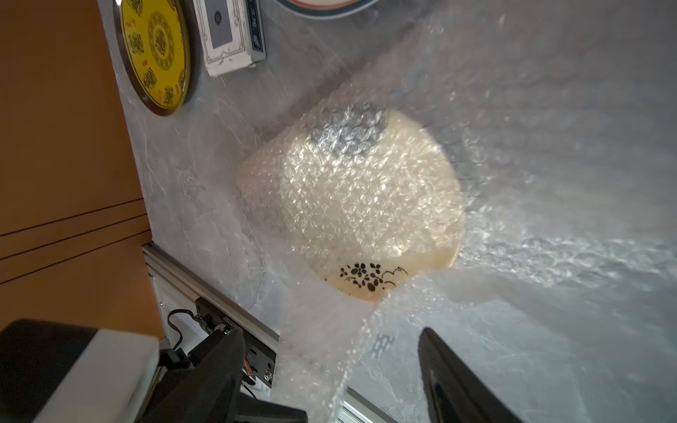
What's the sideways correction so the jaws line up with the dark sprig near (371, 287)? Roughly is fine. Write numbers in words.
Right three centimetres.
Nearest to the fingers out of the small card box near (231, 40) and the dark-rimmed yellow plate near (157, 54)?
The small card box.
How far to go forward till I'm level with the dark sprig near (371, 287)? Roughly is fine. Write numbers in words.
Nine centimetres.
